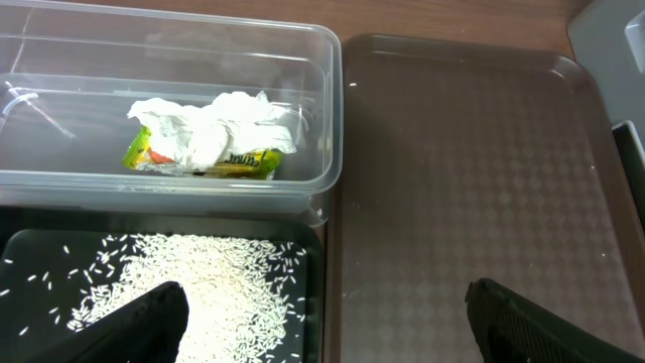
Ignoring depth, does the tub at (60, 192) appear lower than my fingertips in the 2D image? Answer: No.
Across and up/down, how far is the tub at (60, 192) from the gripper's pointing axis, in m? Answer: The alignment correction needed for the tub at (60, 192) in the tool frame is 0.180m to the left and 0.032m down.
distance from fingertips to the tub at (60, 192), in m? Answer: The tub at (60, 192) is located 0.222m from the end effector's fingertips.
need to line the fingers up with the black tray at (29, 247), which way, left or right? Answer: The lateral correction needed for the black tray at (29, 247) is to the left.
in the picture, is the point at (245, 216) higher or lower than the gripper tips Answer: The point at (245, 216) is higher in the picture.
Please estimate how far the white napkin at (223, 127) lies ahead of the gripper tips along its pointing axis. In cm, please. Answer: Projected onto the approach axis, the distance from the fingertips to the white napkin at (223, 127) comes to 18.7cm.
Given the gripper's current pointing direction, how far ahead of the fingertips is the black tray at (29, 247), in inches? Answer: Only counting the approach direction, the black tray at (29, 247) is forward of the fingertip plane by 5.6in.
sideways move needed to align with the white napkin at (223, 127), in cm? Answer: For the fingers to line up with the white napkin at (223, 127), the hand should shift 8.2cm to the left.
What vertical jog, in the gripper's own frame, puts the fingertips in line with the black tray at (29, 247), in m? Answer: In the end effector's frame, the vertical correction needed to align with the black tray at (29, 247) is 0.093m down.
